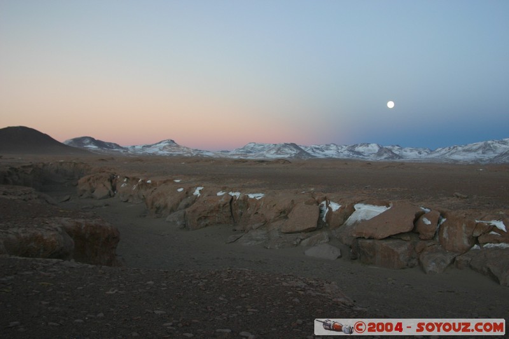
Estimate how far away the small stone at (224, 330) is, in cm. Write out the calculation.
Opposite edges: (216, 330), (231, 331)
Actual size ≈ 16.7 cm
Apparent size = √((231 − 216)² + (331 − 330)²) = 15 px
Focal length ≈ 370 px
Depth = focal length × actual size ÷ apparent size = 370 × 16.7 ÷ 15 = 411.9 cm
